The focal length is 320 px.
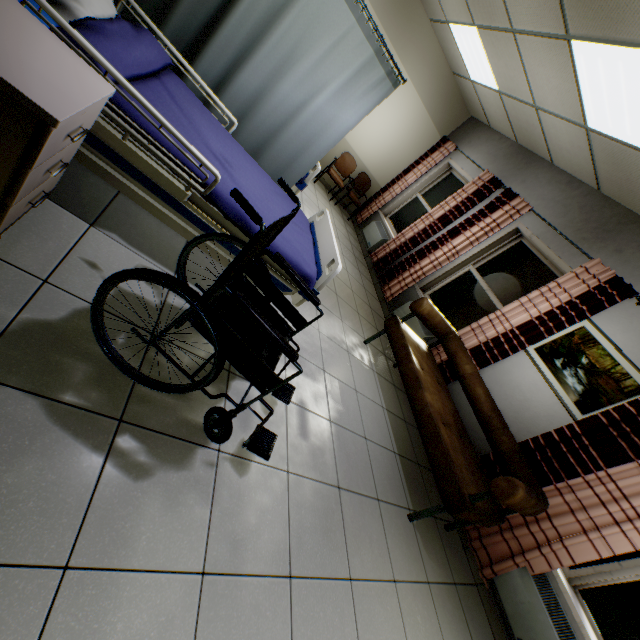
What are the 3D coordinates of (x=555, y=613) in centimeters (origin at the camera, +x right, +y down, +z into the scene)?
(189, 236, 257)

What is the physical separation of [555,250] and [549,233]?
12.8 inches

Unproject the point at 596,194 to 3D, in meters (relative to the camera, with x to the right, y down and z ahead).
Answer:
(3.60, -1.63, 4.17)

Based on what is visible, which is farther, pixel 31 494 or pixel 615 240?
pixel 615 240

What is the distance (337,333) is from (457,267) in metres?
2.69

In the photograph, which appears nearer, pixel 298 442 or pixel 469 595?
pixel 298 442

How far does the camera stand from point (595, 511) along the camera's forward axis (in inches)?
104

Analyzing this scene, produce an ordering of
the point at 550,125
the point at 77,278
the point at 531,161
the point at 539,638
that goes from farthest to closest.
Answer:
the point at 531,161
the point at 550,125
the point at 539,638
the point at 77,278

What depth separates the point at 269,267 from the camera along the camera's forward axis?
2121 millimetres

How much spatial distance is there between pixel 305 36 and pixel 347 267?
3.23m

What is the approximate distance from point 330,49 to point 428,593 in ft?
14.1

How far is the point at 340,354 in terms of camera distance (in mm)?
3387

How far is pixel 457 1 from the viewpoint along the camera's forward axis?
4418 mm

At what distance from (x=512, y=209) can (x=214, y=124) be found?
441 centimetres

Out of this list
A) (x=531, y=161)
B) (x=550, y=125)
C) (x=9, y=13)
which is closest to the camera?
(x=9, y=13)

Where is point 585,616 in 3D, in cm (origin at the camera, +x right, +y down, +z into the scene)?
(215, 240, 259)

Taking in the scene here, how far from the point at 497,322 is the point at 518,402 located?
3.20 feet

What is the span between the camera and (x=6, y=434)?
106 cm

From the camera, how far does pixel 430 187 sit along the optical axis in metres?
6.86

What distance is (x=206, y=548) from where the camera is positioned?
1.35 meters

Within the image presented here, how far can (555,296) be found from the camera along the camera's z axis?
3.71 metres

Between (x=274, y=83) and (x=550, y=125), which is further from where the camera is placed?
(x=550, y=125)

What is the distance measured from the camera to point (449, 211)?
18.6ft
